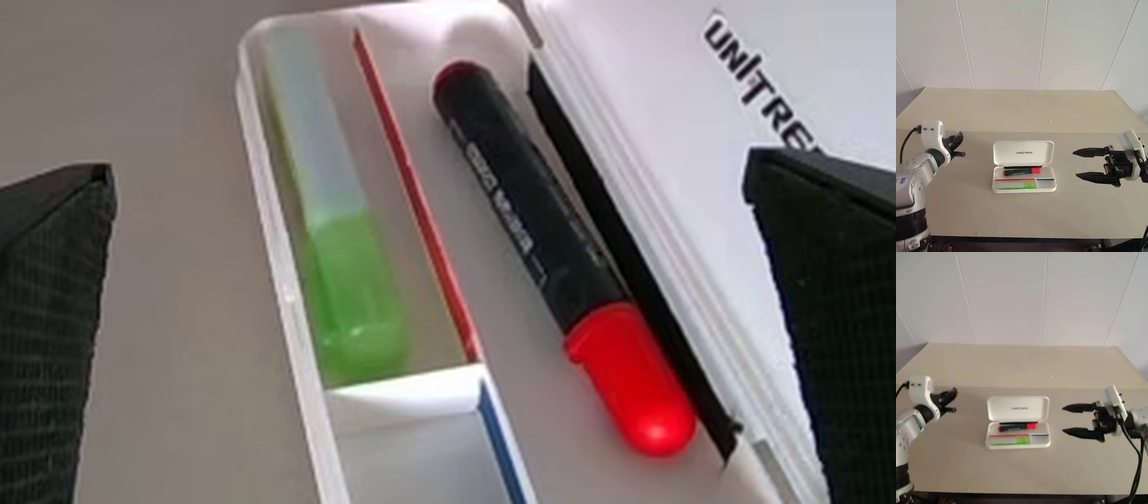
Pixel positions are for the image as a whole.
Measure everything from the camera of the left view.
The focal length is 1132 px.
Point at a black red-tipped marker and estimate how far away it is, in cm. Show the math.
Pixel: (559, 256)
Endpoints: (530, 280), (591, 244)
Size in the image = sqrt((591 - 530)^2 + (280 - 244)^2) = 71 px
Real size ≈ 1.7 cm
Depth = focal length * real size / size in the image = 1132 * 1.7 / 71 = 27.1 cm
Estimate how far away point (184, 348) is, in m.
0.274
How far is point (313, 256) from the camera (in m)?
0.271
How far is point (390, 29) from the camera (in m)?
0.353
